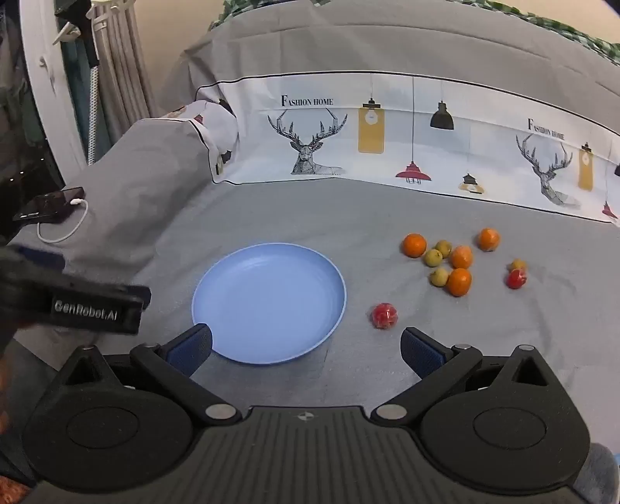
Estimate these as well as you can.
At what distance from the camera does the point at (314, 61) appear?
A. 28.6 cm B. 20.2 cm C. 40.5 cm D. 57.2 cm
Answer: D.
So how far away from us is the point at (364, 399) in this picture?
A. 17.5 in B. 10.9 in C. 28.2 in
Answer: B.
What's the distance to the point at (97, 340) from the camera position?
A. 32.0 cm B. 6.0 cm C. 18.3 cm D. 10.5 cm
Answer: A.
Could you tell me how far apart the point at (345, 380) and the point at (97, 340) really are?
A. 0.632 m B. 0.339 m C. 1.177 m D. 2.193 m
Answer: B.
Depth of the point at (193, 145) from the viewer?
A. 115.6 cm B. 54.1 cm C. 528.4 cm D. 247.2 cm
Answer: B.
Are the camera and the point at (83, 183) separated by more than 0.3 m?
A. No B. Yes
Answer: B.
